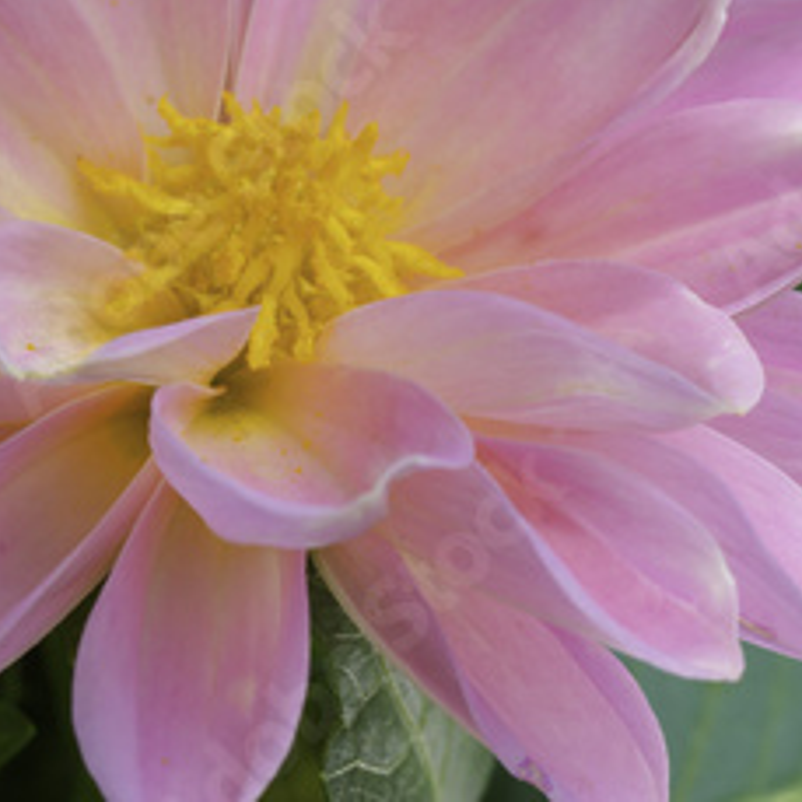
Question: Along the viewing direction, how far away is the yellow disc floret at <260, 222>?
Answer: 0.188 m

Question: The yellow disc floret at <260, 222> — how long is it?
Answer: 0.023 m

